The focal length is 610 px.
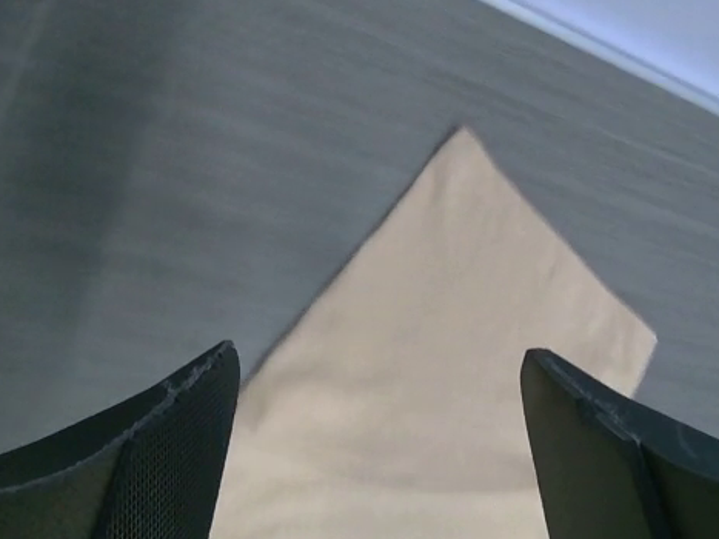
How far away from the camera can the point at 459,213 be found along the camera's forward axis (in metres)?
0.33

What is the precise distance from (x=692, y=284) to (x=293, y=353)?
0.854ft

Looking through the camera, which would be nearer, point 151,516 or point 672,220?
point 151,516

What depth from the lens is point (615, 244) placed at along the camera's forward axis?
0.36 m

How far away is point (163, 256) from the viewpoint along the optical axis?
0.29 metres

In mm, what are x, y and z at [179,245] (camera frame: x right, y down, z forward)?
(-84, -11, 288)

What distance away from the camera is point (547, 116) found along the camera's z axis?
34.9 centimetres

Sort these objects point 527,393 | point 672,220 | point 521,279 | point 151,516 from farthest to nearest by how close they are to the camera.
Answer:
point 672,220, point 521,279, point 527,393, point 151,516

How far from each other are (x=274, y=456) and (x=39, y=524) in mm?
241

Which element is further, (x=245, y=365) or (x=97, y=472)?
(x=245, y=365)

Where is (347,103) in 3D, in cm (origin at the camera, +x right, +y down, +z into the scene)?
(-0.6, -8.5, 31.4)

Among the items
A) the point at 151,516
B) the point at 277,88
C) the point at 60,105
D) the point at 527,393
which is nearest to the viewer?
the point at 151,516

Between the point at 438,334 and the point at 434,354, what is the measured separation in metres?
0.01

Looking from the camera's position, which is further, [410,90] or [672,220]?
[672,220]

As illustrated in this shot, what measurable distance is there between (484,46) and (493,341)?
0.17m

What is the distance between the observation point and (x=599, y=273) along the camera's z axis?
355 millimetres

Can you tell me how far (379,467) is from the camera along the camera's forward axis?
31.2 centimetres

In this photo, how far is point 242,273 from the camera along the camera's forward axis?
29.6 cm

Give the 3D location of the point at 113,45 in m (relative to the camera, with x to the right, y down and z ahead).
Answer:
(-0.112, -0.102, 0.284)

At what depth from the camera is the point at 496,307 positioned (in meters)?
0.33

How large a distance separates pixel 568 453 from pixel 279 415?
0.21m

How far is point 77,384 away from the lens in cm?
27.4

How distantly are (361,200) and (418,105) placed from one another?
0.203 ft
